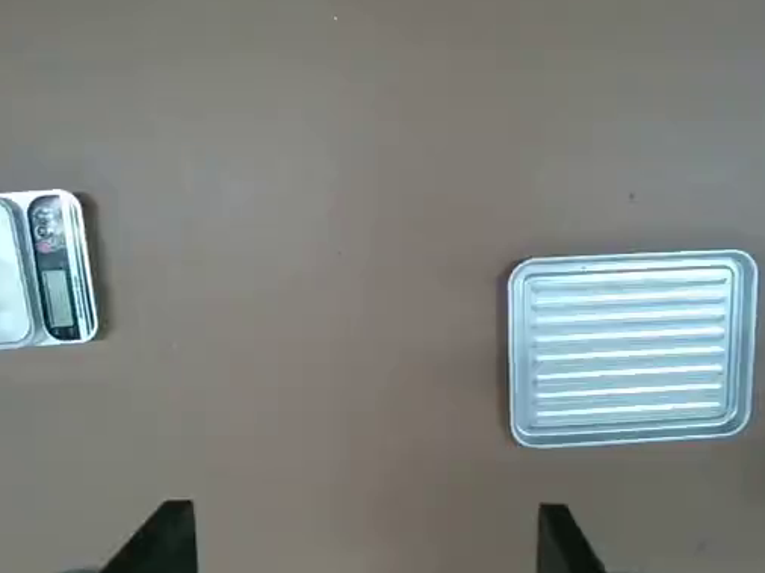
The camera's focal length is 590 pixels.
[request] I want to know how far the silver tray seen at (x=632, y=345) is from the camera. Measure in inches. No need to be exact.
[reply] 24 in
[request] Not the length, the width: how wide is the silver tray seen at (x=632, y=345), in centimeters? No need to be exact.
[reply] 26 cm
